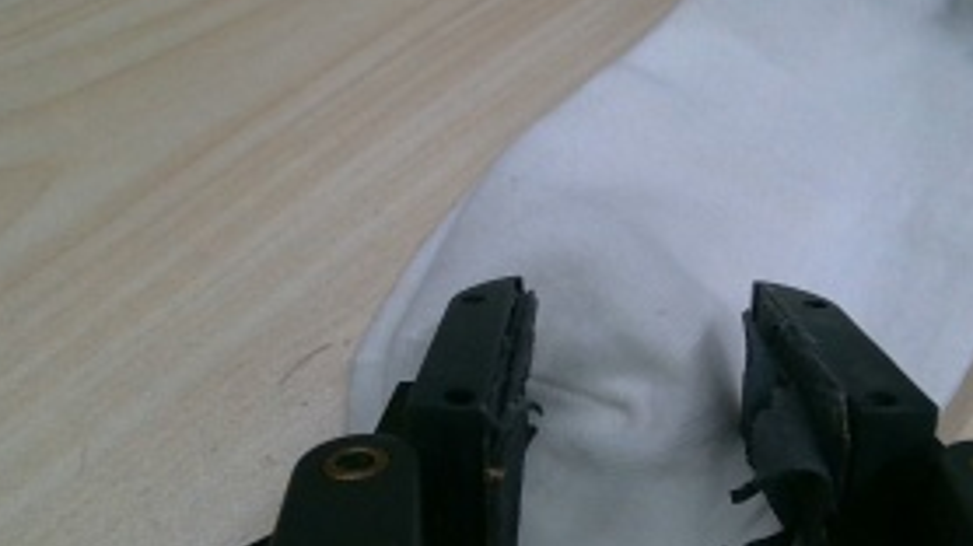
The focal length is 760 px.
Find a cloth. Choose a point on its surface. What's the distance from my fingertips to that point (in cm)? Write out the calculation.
Where the fingertips would meet: at (639, 358), depth ≈ 11.4 cm
Cloth: at (810, 187), depth ≈ 12.3 cm
Forward = object depth − fingertip depth = 12.3 − 11.4 = 0.9 cm
Right of the fingertips ≈ 2.9 cm
Down from the fingertips ≈ -2.7 cm
Straight-line distance = √(forward² + right² + down²) = √(0.9² + 2.9² + (-2.7)²) = 4.1 cm
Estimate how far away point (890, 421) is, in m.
0.069
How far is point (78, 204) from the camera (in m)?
0.125
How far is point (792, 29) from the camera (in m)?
0.144
